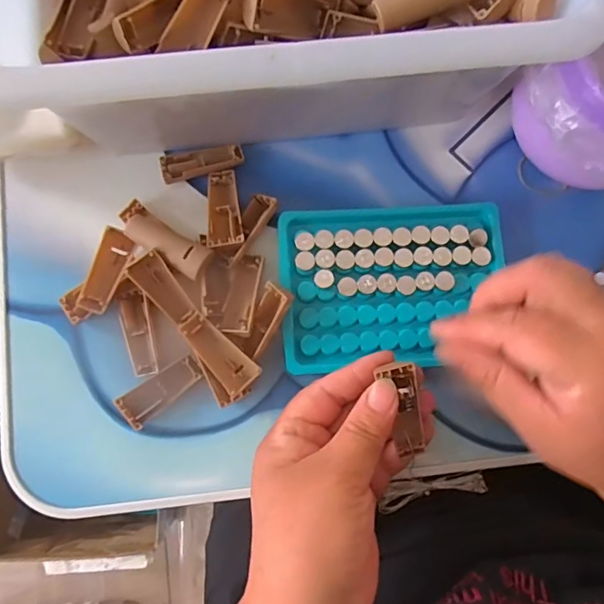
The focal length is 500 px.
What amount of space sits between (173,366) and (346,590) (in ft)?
0.48

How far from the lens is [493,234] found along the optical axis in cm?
30.0

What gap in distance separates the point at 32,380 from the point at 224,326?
0.12 m

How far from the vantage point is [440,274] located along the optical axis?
0.29 metres

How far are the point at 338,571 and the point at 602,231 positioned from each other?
256 millimetres

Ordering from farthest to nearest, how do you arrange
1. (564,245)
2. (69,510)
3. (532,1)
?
1. (564,245)
2. (69,510)
3. (532,1)

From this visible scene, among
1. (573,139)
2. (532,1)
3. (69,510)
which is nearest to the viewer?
(532,1)

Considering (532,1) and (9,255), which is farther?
(9,255)

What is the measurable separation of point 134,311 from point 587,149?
10.24 inches

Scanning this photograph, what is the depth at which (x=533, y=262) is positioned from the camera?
0.747ft

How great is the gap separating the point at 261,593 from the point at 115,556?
53.5cm

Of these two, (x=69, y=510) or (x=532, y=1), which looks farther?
(x=69, y=510)

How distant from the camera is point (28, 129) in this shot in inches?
11.27

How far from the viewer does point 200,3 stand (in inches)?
8.98

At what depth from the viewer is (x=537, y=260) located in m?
0.23

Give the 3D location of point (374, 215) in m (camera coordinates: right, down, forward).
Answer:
(0.045, -0.053, 0.307)

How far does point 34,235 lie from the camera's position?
0.995 ft

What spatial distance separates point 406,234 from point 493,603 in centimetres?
19.5

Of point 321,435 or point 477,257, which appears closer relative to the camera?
point 321,435

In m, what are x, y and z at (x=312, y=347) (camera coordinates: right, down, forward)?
(0.006, 0.026, 0.290)

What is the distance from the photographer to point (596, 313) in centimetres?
21.3

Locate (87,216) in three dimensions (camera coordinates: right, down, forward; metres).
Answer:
(-0.134, -0.053, 0.310)

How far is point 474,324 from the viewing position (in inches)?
9.06
